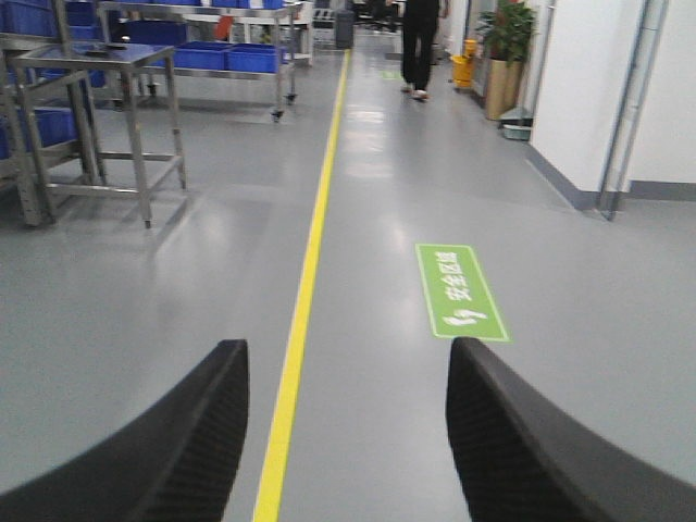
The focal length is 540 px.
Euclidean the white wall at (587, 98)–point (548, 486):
341 cm.
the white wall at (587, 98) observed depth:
309 cm.
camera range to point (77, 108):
292 cm.
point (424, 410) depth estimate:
160 cm.
